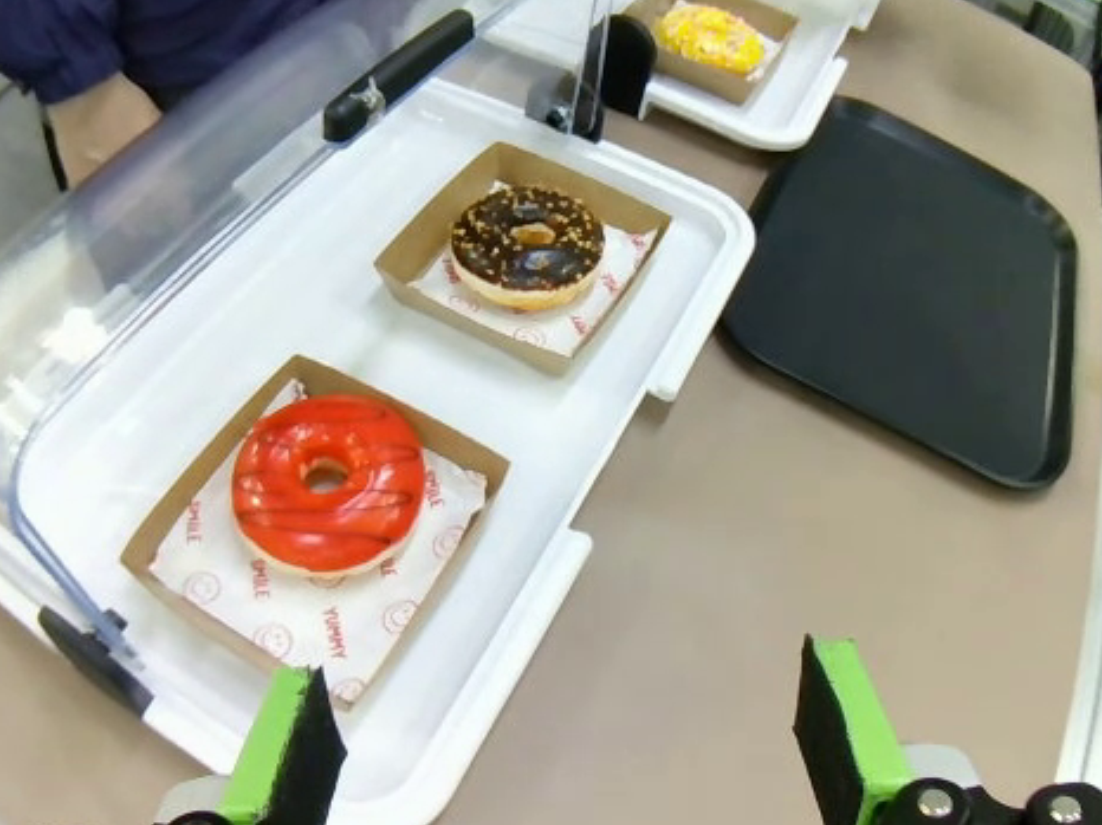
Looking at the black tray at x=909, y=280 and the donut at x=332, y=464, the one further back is the black tray.
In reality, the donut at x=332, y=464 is 90 mm wide.
